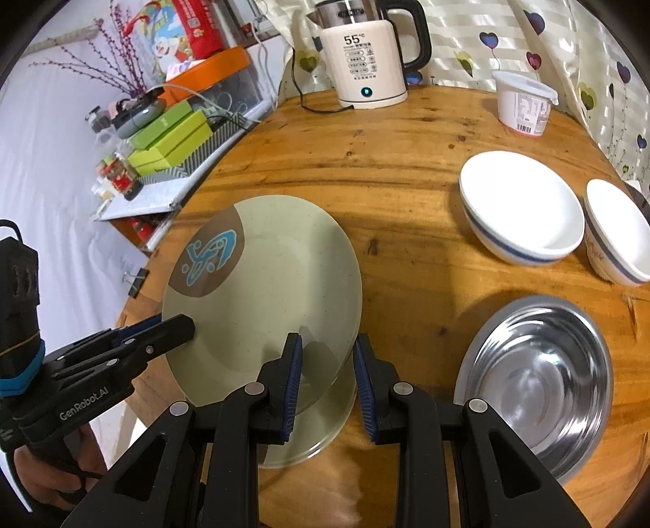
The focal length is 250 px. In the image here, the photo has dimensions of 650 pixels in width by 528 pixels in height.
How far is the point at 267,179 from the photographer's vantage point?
1.089ft

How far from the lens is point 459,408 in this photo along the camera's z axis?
0.221ft

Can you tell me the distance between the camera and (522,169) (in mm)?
149

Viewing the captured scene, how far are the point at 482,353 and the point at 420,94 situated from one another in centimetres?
51.3

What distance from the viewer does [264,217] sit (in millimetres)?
165

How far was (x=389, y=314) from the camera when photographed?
18.4cm

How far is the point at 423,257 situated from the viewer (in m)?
0.200

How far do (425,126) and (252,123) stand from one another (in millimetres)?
460

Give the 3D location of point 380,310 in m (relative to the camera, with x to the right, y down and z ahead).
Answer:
(0.043, 0.027, 0.188)

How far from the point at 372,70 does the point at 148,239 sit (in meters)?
0.992

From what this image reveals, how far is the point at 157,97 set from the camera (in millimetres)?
401

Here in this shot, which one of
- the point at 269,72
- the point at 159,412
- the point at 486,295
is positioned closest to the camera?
the point at 486,295

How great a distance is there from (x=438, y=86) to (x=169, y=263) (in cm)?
64.3

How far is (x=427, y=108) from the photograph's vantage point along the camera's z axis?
346 mm

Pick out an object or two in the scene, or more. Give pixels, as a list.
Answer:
- steel bowl [540, 374]
- white plastic tub [524, 102]
- white electric kettle [366, 61]

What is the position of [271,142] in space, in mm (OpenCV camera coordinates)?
(-97, -244, 404)

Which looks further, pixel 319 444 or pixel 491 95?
pixel 491 95

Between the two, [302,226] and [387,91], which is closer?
[302,226]
